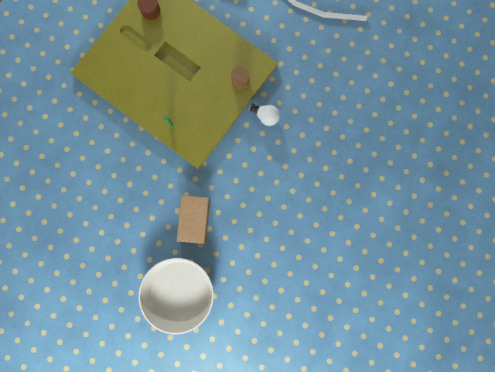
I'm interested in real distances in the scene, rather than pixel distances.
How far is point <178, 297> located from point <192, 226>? around 90 millimetres
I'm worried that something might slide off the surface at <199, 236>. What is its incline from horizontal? around 1°
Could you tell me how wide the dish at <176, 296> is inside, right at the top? around 83 millimetres
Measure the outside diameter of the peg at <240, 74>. around 23 millimetres
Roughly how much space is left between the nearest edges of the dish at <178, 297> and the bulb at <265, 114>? around 189 millimetres
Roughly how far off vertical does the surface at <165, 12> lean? around 90°
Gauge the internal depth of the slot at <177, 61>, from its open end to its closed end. around 7 millimetres
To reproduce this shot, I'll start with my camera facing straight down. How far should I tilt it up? around 5°
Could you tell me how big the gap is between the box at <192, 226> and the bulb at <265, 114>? around 115 millimetres
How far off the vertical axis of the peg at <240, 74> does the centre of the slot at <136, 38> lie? around 145 millimetres
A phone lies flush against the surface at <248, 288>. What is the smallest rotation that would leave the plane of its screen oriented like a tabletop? around 0°
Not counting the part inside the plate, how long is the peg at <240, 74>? around 20 millimetres
